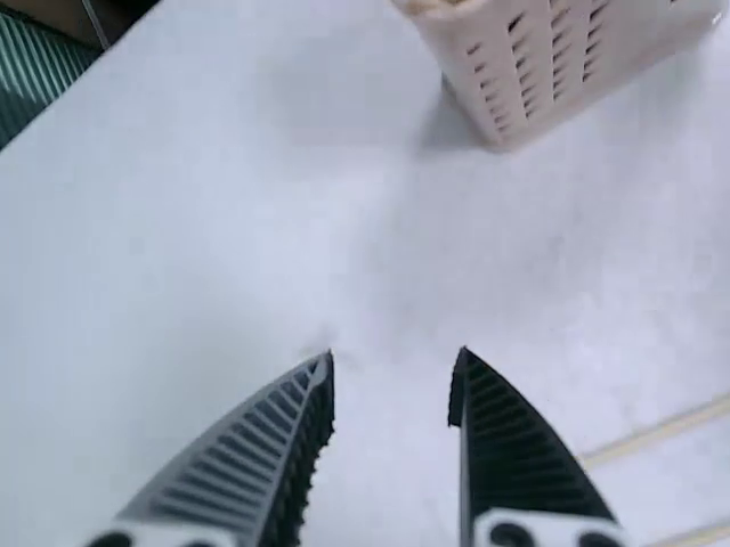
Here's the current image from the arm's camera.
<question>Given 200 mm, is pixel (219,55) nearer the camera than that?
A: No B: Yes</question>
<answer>A</answer>
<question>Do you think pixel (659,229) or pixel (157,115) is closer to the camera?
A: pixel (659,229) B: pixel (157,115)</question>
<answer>A</answer>
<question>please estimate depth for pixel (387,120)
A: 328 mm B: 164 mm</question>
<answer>A</answer>
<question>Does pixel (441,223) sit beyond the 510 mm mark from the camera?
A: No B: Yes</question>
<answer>A</answer>
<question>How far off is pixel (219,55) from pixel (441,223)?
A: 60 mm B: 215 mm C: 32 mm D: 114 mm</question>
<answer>B</answer>
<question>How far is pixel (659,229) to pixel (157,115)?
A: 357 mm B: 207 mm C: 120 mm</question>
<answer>A</answer>
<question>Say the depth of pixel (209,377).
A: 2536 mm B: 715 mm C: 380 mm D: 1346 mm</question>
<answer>C</answer>
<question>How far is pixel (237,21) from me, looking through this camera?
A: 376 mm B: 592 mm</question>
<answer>A</answer>
